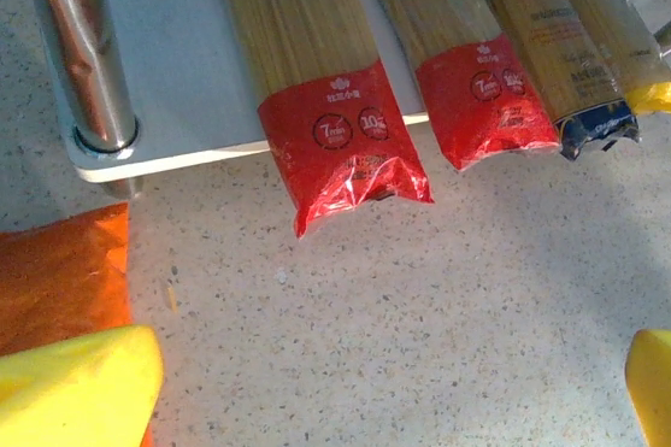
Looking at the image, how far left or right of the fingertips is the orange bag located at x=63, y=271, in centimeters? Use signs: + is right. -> -15.7
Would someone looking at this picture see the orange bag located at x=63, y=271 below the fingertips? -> no
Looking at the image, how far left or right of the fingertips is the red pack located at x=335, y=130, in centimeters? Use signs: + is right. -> -3.0
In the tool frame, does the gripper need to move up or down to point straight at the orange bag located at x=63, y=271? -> down
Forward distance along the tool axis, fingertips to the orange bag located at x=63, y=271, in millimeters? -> 108
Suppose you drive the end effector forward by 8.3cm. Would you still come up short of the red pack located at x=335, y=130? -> yes
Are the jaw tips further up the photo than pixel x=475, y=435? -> yes
